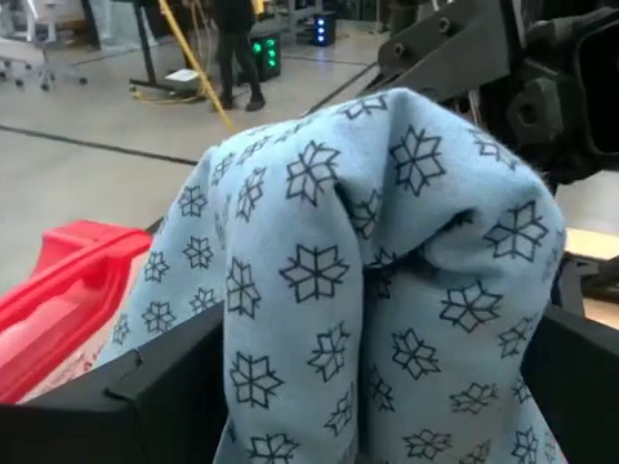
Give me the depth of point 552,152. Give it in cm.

approximately 13.8 cm

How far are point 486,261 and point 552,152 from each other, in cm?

approximately 9.3 cm

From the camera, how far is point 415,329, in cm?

approximately 7.6 cm

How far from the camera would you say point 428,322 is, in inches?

approximately 2.9 in

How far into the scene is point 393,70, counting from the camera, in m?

approximately 0.160 m

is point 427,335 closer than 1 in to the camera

no

